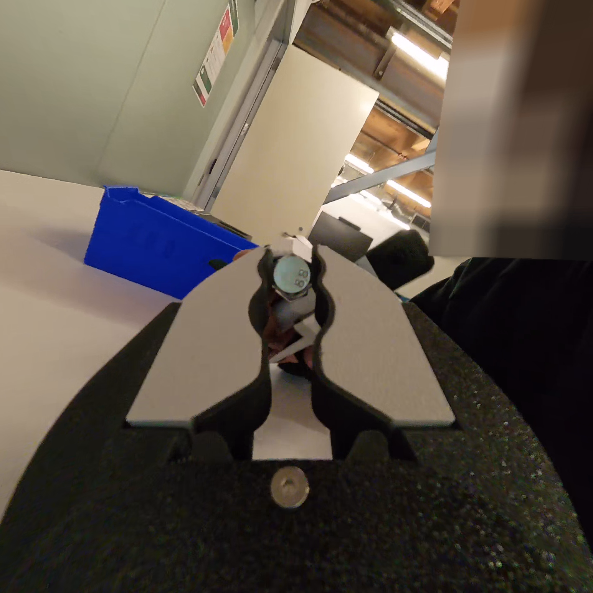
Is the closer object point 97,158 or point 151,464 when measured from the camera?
point 151,464

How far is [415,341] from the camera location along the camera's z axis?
8.4 cm

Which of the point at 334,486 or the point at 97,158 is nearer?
the point at 334,486

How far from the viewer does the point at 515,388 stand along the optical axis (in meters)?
0.281

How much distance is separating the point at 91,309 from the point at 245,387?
289 mm

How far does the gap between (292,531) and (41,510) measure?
4.1cm

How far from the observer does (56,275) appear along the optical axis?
319mm

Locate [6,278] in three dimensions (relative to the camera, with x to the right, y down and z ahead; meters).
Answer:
(-0.256, -0.016, 0.269)

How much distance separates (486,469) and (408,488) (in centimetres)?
1.8

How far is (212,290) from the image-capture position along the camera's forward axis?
10.1 centimetres

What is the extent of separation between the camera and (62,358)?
0.217 meters

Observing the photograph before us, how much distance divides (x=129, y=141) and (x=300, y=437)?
1.127 m

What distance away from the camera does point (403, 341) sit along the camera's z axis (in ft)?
0.276

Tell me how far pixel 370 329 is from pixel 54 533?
0.074 metres

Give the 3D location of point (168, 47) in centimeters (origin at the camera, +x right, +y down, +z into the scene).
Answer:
(-41.6, -81.1, 95.2)

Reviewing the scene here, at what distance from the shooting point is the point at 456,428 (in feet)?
0.213

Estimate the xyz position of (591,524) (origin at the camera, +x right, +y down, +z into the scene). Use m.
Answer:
(0.184, 0.142, 0.205)

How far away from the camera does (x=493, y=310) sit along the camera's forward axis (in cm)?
34.0

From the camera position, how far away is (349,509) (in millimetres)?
50

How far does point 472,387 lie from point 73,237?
538 mm
